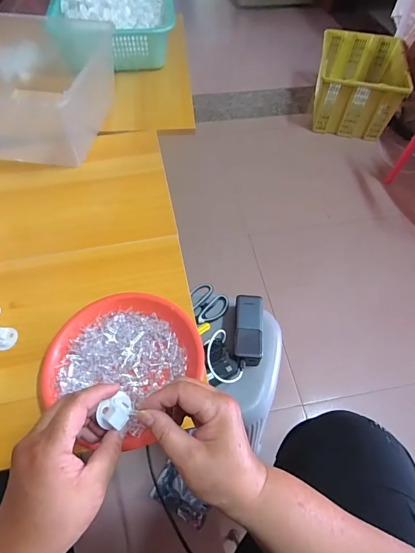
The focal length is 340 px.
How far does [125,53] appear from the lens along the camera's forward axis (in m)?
0.79

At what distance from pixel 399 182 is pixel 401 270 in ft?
1.36

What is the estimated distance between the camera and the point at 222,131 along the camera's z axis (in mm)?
1526

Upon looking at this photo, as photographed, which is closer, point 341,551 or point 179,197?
point 341,551

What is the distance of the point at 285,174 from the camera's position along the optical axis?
4.623 feet

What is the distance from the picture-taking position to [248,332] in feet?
2.10

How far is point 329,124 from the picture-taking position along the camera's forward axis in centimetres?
144.2

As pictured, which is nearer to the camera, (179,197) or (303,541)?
(303,541)

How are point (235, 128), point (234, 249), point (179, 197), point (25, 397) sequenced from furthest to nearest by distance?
point (235, 128) → point (179, 197) → point (234, 249) → point (25, 397)

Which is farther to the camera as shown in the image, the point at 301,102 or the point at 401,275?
the point at 301,102

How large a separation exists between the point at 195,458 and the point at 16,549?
13.1cm

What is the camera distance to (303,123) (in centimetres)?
152.0

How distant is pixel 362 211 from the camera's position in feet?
4.11

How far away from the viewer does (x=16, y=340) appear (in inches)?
18.19

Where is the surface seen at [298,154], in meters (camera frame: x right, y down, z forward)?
(0.386, -0.520, 1.428)

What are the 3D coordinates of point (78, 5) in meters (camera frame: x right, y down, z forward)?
(-0.319, -0.671, 0.829)

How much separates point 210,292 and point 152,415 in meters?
0.45

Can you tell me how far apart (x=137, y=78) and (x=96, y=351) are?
71.6cm

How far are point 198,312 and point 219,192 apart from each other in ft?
2.56

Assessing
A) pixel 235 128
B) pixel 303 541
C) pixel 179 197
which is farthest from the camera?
pixel 235 128

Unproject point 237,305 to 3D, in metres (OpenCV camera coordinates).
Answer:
(0.060, 0.058, 0.666)

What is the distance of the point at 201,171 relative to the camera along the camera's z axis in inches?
58.04

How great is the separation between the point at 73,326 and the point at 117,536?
1.966ft
